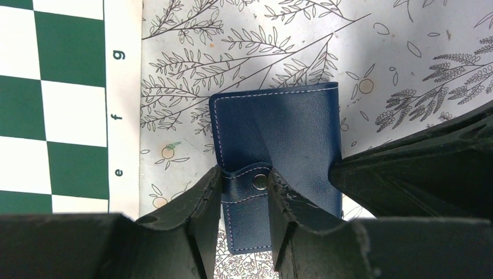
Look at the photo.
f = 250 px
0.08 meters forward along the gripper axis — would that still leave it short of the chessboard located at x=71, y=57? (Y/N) N
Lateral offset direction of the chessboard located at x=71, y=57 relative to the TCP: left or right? left
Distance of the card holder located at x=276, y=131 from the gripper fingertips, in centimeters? 3 centimeters
